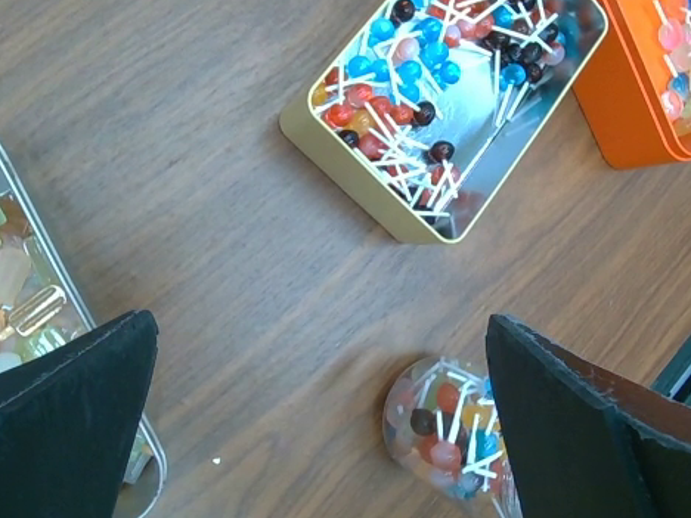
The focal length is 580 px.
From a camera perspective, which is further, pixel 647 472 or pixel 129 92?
pixel 129 92

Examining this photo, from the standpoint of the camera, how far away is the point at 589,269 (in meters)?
0.414

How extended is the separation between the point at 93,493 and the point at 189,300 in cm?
19.8

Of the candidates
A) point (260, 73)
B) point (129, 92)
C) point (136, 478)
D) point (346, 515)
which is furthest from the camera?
point (346, 515)

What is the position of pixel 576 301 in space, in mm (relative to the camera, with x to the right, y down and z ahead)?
(165, 30, 409)

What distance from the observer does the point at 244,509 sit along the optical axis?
321mm

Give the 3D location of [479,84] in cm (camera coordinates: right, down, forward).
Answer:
(8.8, -11.5, 37.2)

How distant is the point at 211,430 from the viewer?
31.4 cm

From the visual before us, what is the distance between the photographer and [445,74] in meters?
0.353

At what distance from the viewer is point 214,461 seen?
315mm

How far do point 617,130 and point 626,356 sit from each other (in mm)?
167

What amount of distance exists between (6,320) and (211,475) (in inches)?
5.15

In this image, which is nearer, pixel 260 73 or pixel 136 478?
pixel 136 478

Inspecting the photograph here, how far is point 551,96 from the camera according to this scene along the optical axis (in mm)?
349

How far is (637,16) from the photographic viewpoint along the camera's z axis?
42.7 cm

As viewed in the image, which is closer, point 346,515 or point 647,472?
point 647,472

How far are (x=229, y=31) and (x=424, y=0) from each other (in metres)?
0.120

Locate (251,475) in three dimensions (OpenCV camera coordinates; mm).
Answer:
(-52, 119, 323)

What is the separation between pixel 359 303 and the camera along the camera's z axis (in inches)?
13.61

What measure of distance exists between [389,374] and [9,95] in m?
0.254

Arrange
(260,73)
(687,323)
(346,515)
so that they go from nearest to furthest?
(260,73) → (346,515) → (687,323)

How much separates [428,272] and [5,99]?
25.0cm

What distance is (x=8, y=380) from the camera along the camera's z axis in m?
0.098
